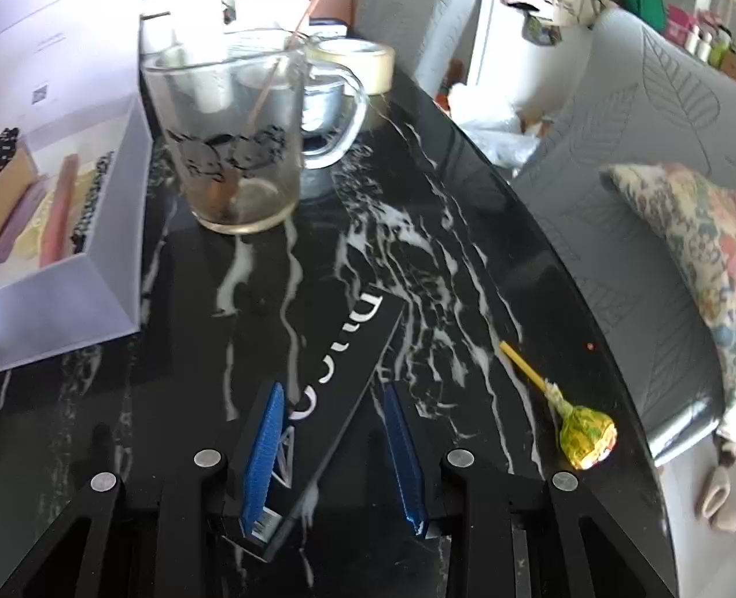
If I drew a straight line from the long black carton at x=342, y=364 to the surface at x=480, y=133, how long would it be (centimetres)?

178.6 cm

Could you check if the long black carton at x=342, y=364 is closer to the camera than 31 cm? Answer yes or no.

yes

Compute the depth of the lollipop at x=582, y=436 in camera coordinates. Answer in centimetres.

12.7 cm

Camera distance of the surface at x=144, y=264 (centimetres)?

18.5 cm

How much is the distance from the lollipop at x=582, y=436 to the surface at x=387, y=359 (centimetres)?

9.9 cm

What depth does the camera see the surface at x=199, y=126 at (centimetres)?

13.6 cm

